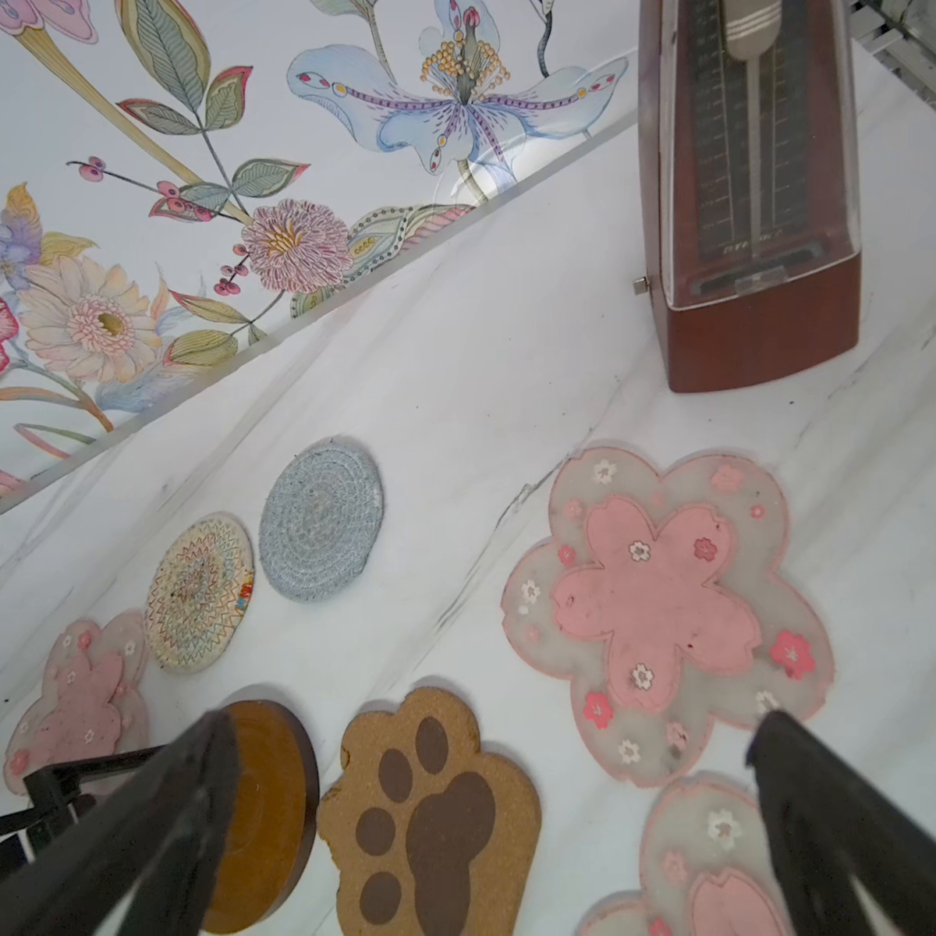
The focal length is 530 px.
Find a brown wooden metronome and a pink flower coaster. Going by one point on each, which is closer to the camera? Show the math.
Brown wooden metronome: pixel (745, 66), depth ≈ 16.8 cm
Pink flower coaster: pixel (651, 606), depth ≈ 26.1 cm
Compare the depths: 16.8 < 26.1
Closer to the camera: brown wooden metronome
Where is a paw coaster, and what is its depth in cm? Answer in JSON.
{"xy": [427, 817], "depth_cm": 26.7}
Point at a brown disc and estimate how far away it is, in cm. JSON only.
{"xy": [271, 830], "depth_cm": 29.6}
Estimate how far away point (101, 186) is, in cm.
37.8
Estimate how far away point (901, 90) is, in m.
0.303
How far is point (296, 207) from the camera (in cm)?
42.5
